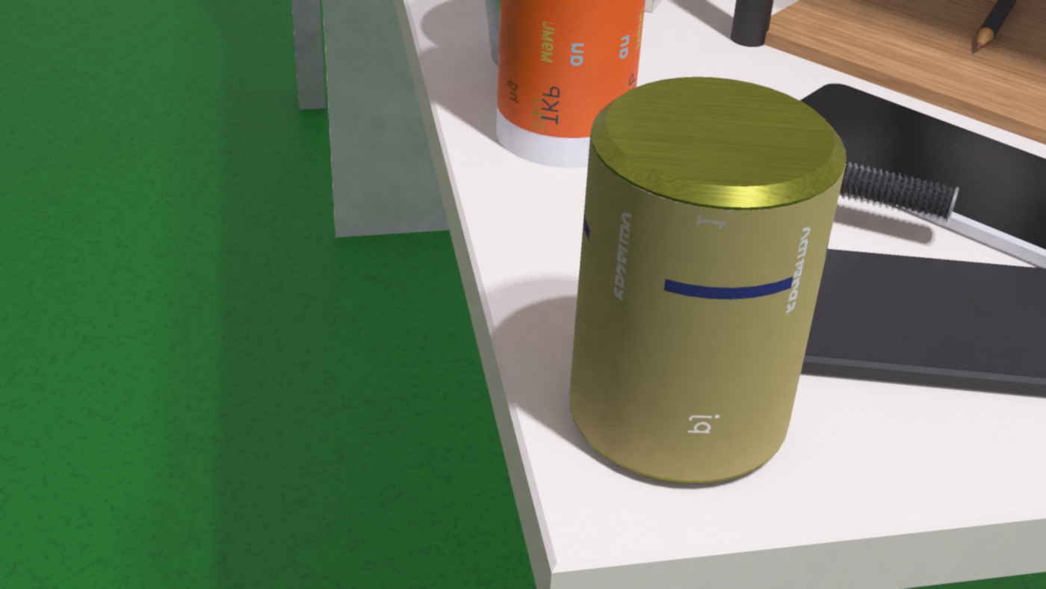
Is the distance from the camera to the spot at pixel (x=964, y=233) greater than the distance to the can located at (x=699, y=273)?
Yes
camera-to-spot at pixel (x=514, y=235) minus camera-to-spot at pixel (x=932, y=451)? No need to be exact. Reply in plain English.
Along the depth axis, the spot at pixel (x=514, y=235) lies beyond the spot at pixel (x=932, y=451) by 96 millimetres.
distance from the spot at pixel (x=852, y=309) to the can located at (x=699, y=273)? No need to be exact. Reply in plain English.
The Euclidean distance from the spot at pixel (x=852, y=309) to the can located at (x=699, y=273) measures 139 millimetres.
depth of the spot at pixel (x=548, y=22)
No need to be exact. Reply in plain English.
Looking through the camera, the spot at pixel (x=548, y=22) is about 527 millimetres away.
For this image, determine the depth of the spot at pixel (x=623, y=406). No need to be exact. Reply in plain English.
From where the picture was taken, the spot at pixel (x=623, y=406) is about 393 millimetres away.
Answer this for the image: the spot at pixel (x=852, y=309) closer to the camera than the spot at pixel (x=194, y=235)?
Yes
